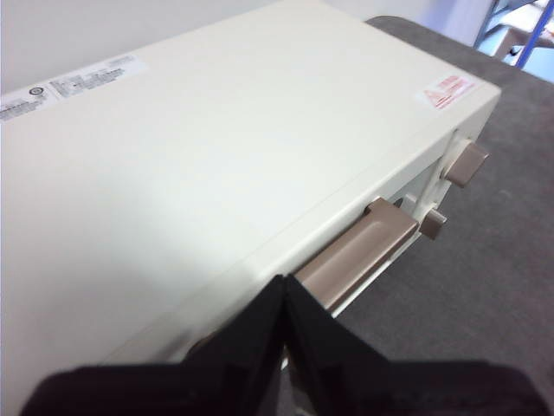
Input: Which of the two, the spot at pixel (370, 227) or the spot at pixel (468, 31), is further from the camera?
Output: spot at pixel (468, 31)
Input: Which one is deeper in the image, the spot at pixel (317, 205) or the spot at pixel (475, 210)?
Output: spot at pixel (475, 210)
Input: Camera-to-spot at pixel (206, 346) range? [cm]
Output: 8.6
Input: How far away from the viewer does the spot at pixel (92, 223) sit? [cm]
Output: 18.9
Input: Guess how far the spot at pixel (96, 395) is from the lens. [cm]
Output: 5.3
